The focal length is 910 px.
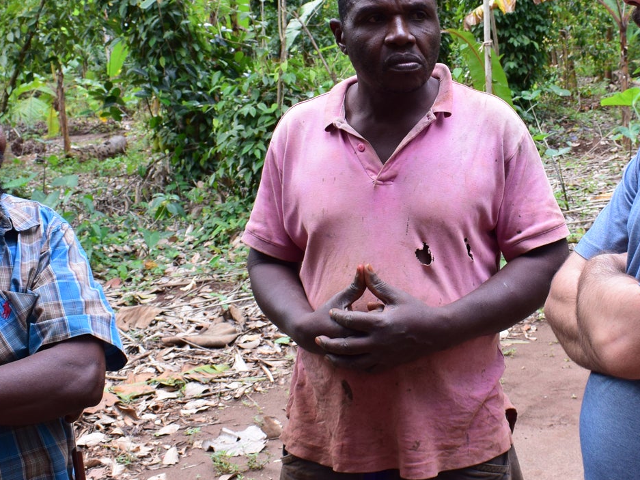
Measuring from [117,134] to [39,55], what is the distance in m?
5.73

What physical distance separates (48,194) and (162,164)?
1694 millimetres

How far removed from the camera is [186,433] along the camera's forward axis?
14.5 ft

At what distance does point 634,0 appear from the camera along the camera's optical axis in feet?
5.20

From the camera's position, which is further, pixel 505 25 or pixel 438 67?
pixel 505 25

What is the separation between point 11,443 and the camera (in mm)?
1910

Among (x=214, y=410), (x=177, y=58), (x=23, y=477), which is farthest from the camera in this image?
(x=177, y=58)

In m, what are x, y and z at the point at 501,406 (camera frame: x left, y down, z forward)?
(-0.41, 0.37, 2.09)

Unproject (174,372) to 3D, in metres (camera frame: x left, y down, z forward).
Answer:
(0.76, 0.69, 4.92)

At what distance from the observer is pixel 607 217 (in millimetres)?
1889

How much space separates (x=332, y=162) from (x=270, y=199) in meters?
0.22

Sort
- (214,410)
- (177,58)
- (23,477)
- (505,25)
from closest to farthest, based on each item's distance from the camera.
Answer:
1. (23,477)
2. (214,410)
3. (177,58)
4. (505,25)

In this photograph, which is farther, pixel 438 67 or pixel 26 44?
pixel 26 44

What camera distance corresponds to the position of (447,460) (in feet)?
6.59

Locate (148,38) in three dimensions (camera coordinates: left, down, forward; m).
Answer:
(1.51, -1.78, 7.94)

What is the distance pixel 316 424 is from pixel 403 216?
503 mm

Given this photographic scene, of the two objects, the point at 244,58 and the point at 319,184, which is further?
the point at 244,58

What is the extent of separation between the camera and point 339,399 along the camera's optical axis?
2.04 m

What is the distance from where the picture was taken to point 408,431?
6.53 feet

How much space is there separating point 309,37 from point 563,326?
513 centimetres

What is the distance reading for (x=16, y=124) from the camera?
15391 mm

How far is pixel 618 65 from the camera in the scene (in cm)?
1250

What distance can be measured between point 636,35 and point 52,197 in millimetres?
6135
